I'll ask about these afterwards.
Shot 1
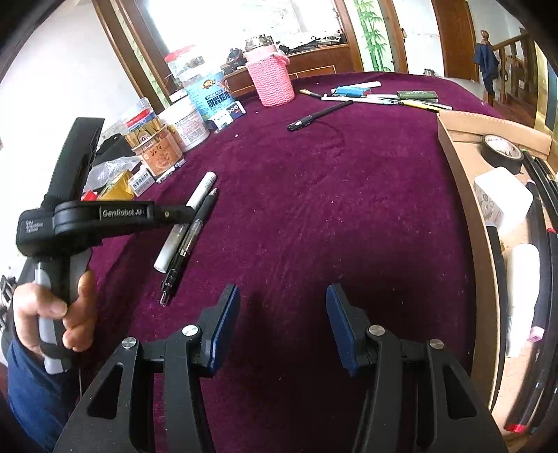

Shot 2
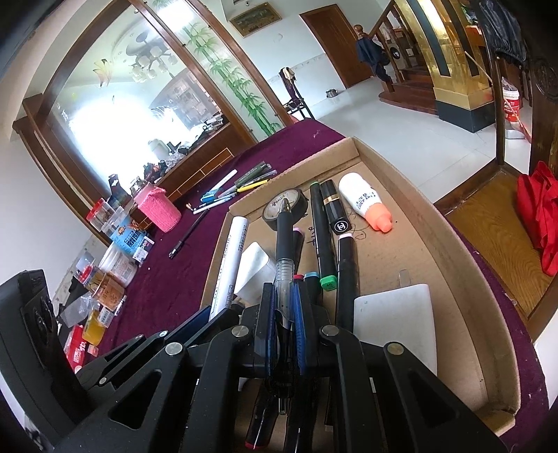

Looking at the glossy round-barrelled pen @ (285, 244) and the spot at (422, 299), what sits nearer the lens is the spot at (422, 299).
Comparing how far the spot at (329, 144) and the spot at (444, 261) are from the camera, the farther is the spot at (329, 144).
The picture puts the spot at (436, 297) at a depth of 10.8 cm.
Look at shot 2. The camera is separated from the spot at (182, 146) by 114.2 cm.
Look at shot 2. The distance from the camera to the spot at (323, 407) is 9.8 cm.
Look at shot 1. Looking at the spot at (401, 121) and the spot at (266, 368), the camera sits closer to the spot at (266, 368).
